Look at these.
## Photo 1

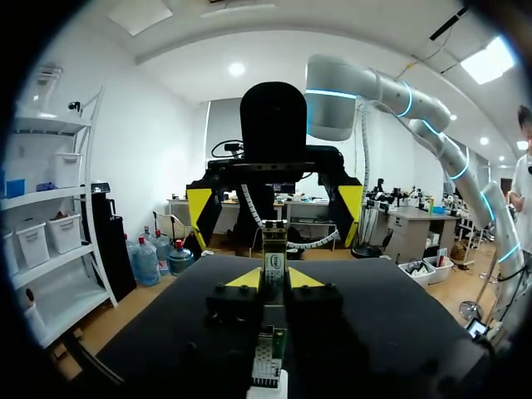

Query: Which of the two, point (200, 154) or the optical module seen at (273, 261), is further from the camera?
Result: Point (200, 154).
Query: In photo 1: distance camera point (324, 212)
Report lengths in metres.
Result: 2.71 meters.
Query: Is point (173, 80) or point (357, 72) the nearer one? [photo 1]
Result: Point (357, 72).
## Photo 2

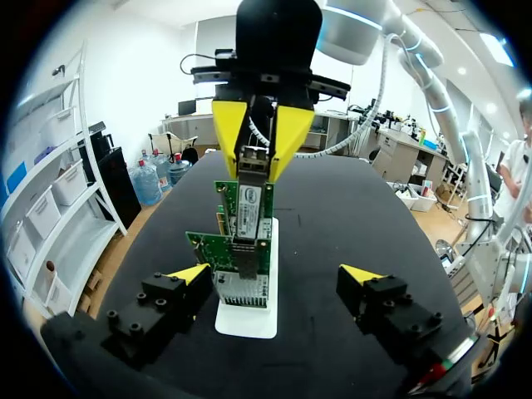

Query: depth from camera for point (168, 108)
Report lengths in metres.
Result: 2.16 meters.
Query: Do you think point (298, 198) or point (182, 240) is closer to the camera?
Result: Point (182, 240).
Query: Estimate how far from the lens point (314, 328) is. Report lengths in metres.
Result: 0.19 meters.
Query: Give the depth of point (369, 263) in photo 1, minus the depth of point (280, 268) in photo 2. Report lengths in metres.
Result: 0.25 meters.
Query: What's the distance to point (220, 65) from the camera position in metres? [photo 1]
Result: 1.68 meters.
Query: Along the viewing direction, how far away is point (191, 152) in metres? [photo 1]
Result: 2.95 meters.
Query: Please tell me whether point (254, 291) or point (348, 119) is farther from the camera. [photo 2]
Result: Point (348, 119).
